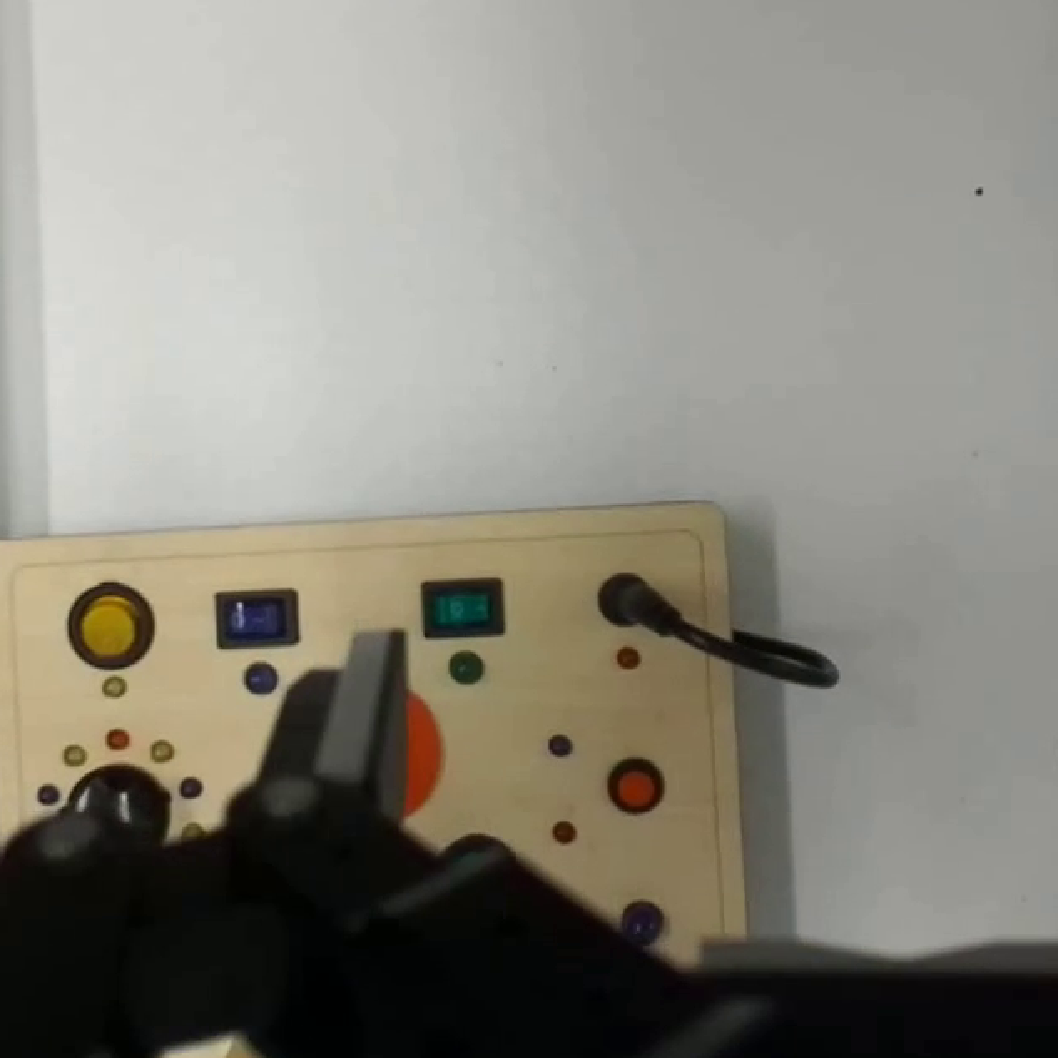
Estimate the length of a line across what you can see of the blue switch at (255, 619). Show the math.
True size: about 2.2 cm
Edge pixels: (217, 622), (297, 616)
Apparent size = sqrt((297 - 217)^2 + (622 - 616)^2) = 80 px
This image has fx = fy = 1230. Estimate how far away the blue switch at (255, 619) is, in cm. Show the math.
Distance = focal length * true size / apparent size = 1230 * 2.2 / 80 = 33.8 cm
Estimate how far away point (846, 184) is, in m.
0.346
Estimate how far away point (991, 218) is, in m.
0.343
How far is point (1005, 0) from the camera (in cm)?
34.4
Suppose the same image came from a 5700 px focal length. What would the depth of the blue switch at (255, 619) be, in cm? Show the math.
Distance = focal length * true size / apparent size = 5700 * 2.2 / 80 = 156.8 cm
